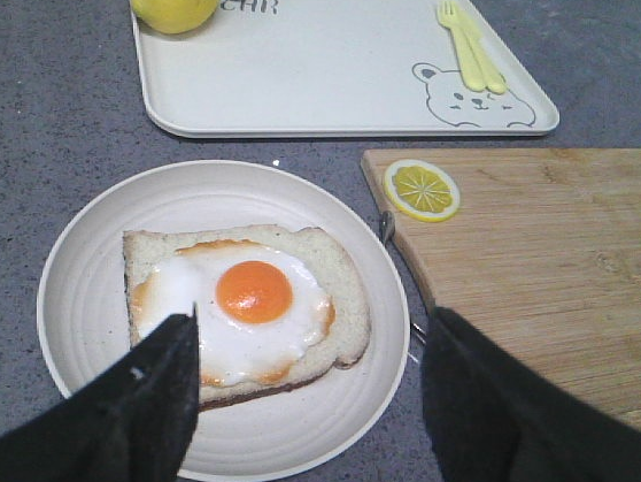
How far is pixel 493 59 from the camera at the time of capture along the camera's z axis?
0.59 m

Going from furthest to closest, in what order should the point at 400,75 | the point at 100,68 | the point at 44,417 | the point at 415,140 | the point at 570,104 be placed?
the point at 570,104
the point at 400,75
the point at 415,140
the point at 100,68
the point at 44,417

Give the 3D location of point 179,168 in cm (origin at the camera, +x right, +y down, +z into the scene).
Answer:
(-8.9, -4.6, 35.3)

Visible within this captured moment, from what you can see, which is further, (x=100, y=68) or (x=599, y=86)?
(x=599, y=86)

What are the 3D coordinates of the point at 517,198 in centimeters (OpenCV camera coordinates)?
(15.1, -3.3, 43.7)

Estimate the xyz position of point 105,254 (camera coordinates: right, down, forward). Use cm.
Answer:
(-12.3, 0.8, 32.1)

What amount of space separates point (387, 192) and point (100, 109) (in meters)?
0.21

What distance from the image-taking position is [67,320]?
0.939 ft

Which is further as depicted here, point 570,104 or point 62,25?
point 570,104

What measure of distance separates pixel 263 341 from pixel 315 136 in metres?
0.20

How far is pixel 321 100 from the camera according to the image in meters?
0.47

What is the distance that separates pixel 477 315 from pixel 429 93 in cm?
24.7

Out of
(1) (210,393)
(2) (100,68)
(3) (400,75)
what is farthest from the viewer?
(3) (400,75)

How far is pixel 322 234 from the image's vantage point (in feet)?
1.17

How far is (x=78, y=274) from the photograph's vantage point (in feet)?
1.00

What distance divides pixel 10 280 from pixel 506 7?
63.0cm

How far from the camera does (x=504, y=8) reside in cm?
68.5

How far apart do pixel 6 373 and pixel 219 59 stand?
30.2 centimetres

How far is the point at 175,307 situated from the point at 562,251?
0.28m

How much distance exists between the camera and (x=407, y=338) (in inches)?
12.60

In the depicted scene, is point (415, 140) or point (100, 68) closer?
point (100, 68)

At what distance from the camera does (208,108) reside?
0.43 metres

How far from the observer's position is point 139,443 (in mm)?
84
